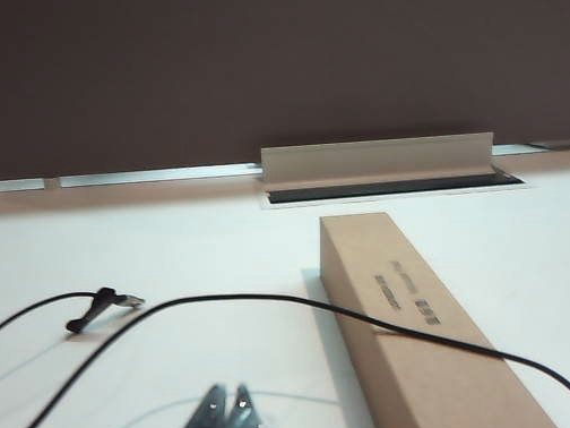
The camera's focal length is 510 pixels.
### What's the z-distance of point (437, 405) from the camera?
263 mm

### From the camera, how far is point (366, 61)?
773 mm

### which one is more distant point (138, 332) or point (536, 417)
point (138, 332)

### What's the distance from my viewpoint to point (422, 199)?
707 mm

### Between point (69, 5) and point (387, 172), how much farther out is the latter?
128 mm

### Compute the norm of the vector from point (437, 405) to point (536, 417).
46 mm

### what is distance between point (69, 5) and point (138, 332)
481 mm

